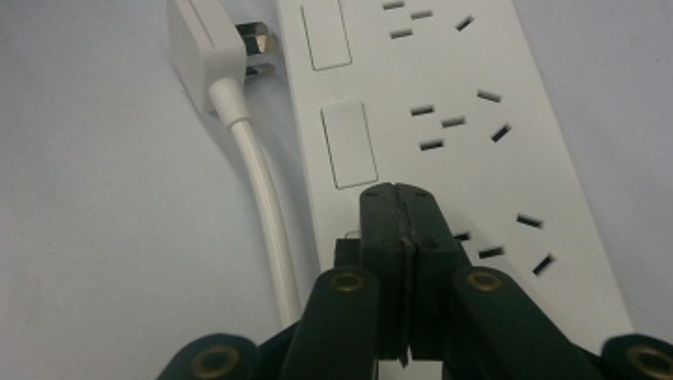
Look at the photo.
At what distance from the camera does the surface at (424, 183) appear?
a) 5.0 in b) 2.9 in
a)
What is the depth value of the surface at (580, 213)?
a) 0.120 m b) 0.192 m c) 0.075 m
a)
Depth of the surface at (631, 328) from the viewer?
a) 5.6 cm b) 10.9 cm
b)
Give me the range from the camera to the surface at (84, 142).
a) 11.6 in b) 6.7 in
b)
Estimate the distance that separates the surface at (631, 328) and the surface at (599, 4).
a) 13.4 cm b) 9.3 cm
a)
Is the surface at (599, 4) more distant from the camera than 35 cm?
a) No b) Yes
a)
